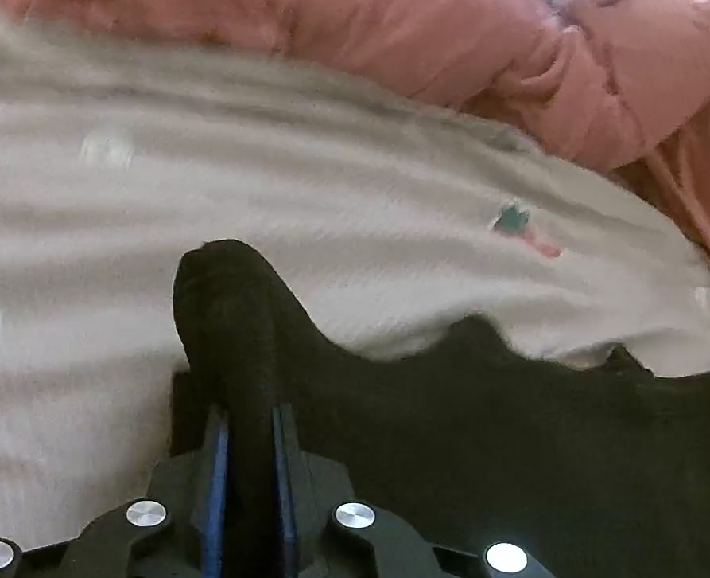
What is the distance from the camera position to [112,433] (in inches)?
5.55

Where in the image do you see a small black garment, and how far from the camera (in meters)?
(527, 465), 0.186 meters

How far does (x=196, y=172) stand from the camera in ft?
0.909

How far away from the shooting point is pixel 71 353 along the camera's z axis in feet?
0.512

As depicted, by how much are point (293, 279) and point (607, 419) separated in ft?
0.601

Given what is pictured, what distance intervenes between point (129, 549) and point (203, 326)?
8.0 centimetres

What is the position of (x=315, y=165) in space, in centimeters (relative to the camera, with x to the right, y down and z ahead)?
(-2.5, -8.3, 32.4)

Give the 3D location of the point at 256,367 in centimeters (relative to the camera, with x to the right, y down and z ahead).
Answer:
(-2.6, 2.1, 12.8)

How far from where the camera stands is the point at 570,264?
36.4 cm

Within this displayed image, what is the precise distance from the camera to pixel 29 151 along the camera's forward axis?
233 mm

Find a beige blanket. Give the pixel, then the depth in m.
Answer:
(58,242), 0.185 m

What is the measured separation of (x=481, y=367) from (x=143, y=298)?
154 millimetres

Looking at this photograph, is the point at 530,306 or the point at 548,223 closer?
the point at 530,306

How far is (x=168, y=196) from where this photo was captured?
0.802ft

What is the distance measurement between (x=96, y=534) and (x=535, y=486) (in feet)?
0.551

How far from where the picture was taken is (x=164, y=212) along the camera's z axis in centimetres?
23.0

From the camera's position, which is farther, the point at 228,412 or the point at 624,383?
the point at 624,383

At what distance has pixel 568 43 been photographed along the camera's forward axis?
436 millimetres

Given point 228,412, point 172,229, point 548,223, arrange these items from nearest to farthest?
1. point 228,412
2. point 172,229
3. point 548,223
